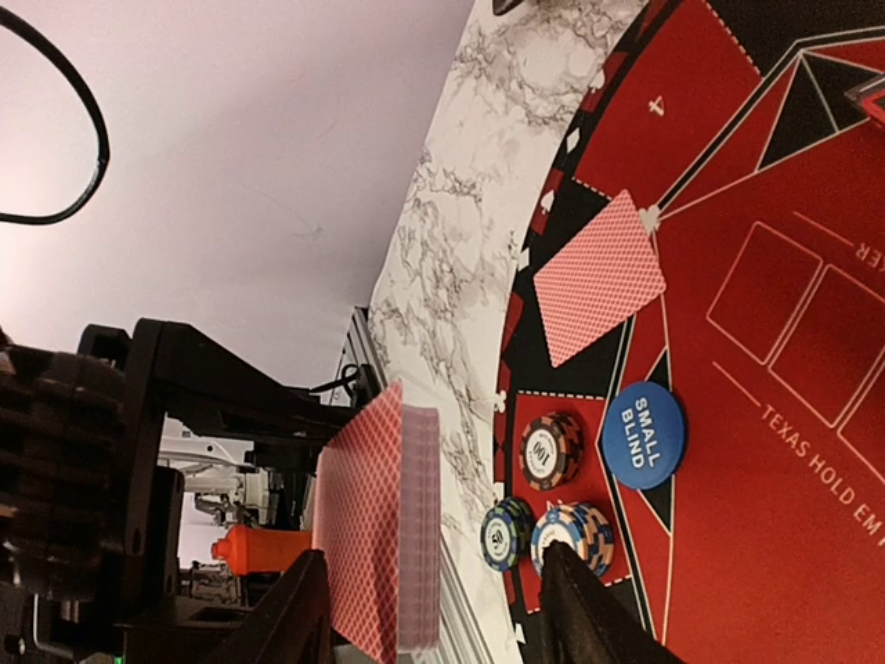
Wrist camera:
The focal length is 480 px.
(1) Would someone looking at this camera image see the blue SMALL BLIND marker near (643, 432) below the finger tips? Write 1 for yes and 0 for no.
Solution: 0
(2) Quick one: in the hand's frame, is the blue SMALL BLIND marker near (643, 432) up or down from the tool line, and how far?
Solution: down: 3.9 cm
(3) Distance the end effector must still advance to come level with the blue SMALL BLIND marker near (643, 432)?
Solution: 9.3 cm
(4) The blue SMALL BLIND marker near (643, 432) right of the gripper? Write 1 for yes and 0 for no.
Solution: 1
